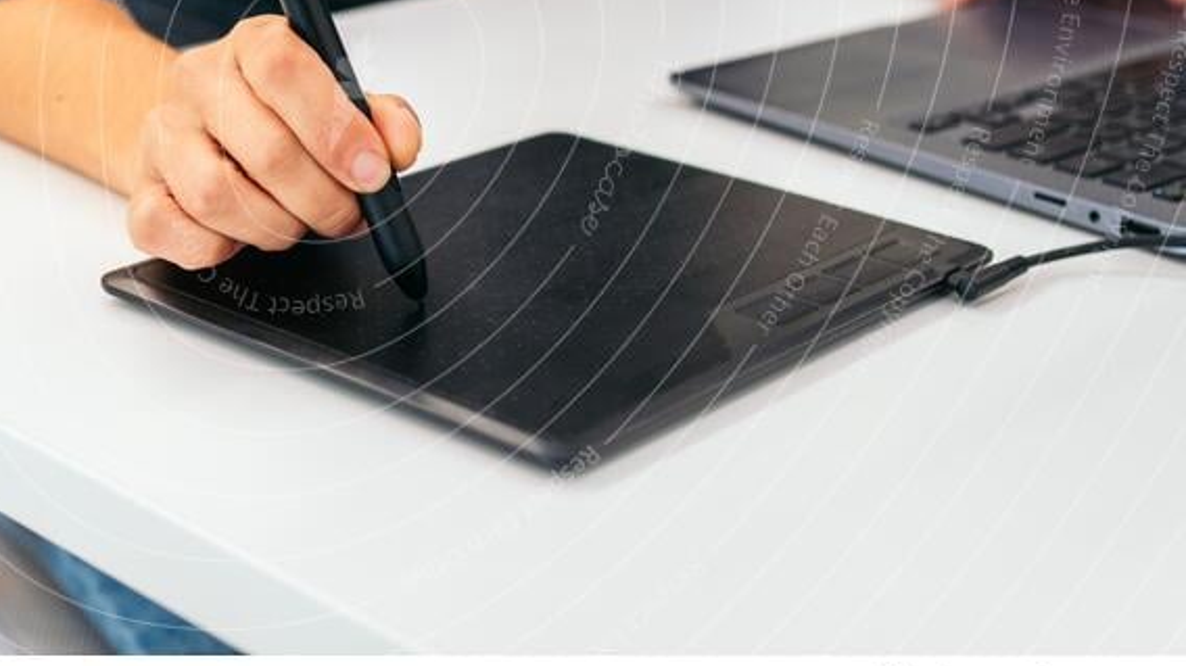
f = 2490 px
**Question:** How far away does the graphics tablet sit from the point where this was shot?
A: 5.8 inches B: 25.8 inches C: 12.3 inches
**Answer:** B

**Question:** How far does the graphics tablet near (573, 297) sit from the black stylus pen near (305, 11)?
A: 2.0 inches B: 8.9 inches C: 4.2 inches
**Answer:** C

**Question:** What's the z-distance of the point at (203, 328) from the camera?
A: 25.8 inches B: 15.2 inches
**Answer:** A

